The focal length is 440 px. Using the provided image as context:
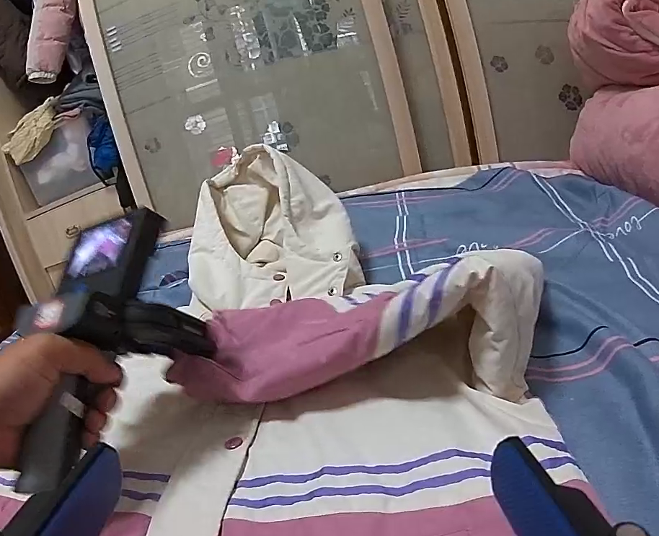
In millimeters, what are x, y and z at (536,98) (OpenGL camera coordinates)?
(577, 486, -1087)

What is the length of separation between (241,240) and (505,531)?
0.56 meters

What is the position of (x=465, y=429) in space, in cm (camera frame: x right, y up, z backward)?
(9.3, -10.7, -27.7)

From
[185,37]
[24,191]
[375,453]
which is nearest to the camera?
[375,453]

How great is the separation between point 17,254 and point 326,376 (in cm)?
149.5

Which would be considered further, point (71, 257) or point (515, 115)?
point (515, 115)

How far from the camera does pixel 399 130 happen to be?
45.17 inches

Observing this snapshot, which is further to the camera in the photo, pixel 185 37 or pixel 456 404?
pixel 185 37

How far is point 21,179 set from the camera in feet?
4.36

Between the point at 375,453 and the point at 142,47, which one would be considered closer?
the point at 375,453

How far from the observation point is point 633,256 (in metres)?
0.49

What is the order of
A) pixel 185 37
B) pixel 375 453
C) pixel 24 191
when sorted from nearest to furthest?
pixel 375 453, pixel 185 37, pixel 24 191

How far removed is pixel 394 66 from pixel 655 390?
3.391ft

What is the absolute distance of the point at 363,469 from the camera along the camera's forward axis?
266 mm

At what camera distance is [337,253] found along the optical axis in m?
0.54

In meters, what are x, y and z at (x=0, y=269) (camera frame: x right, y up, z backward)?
(-1.869, 0.048, -2.036)

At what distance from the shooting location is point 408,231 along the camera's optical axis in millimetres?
759

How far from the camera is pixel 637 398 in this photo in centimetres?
26.6

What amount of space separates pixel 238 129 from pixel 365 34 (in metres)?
0.43

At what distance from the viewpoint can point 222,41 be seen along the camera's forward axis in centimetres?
108.4

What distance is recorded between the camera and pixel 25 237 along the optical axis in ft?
4.46

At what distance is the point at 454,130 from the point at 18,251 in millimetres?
1498

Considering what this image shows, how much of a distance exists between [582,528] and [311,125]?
1186 millimetres
